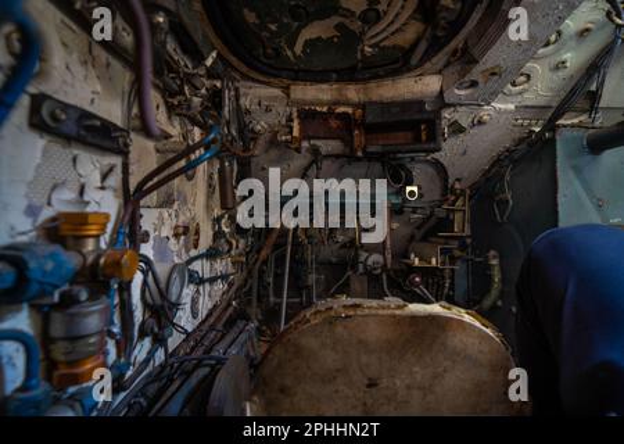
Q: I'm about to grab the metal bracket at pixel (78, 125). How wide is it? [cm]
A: Looks like 4.1 cm.
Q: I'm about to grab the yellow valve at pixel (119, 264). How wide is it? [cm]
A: Looks like 4.9 cm.
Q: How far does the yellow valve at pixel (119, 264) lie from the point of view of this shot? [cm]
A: The depth is 41.7 cm.
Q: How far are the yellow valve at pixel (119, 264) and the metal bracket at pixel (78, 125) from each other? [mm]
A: Roughly 190 mm.
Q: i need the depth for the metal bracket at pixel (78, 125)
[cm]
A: That's 42.4 cm.
